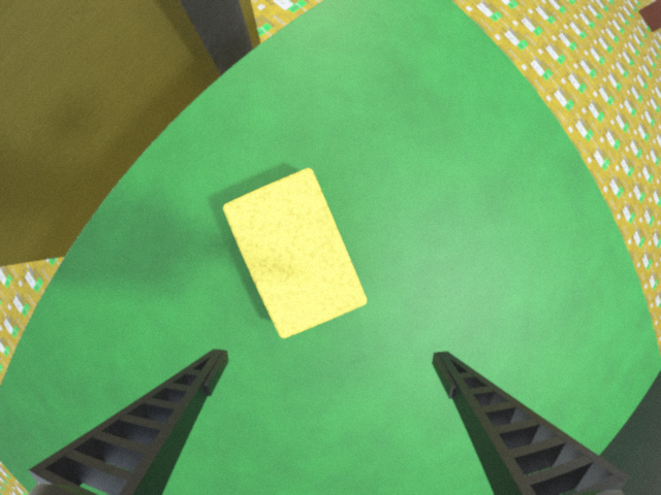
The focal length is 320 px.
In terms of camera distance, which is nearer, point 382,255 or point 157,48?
point 382,255

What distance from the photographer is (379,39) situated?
244 mm

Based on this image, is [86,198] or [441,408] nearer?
[441,408]

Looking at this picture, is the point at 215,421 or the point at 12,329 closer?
the point at 215,421

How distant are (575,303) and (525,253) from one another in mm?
100

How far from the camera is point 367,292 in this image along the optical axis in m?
0.257

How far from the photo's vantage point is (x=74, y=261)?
0.236m

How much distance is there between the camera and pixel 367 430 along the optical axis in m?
0.267

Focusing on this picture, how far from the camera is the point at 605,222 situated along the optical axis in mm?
273

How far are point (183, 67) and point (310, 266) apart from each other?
713mm

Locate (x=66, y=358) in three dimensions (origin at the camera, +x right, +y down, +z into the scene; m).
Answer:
(-0.273, 0.115, 0.241)

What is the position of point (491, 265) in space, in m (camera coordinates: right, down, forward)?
(0.144, 0.016, 0.264)

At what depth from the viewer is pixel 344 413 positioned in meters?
0.264

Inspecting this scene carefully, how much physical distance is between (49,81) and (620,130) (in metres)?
2.159

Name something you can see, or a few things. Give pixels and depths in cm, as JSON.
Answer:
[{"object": "sponge", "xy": [294, 253], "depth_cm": 21.8}]

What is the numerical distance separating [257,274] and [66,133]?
24.44 inches

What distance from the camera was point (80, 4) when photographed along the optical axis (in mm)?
283

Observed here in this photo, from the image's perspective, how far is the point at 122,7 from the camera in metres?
0.358
